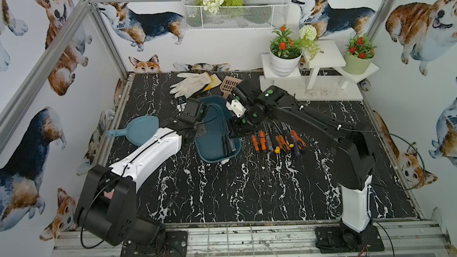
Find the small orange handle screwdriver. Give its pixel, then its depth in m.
(283, 140), 0.967 m
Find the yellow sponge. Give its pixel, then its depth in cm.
(215, 80), 119.3 cm
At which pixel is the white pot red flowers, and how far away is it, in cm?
(285, 52), 88.9 cm
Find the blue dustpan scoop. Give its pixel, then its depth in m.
(135, 130), 1.029 m
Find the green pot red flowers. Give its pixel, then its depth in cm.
(358, 56), 93.9 cm
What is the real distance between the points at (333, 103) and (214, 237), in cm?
75.8
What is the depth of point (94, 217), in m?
0.437
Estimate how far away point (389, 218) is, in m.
0.809
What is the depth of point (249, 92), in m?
0.691
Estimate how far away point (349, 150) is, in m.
0.480
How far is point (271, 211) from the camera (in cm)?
82.0
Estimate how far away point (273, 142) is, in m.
0.949
